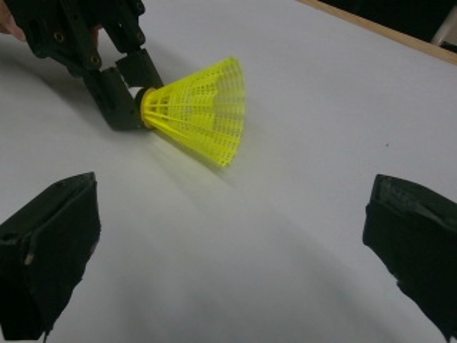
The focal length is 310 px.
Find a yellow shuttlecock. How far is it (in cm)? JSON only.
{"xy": [194, 109], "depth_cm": 18.2}
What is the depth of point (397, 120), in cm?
25.3
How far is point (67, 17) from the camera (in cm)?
17.6
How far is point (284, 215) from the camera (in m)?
0.178
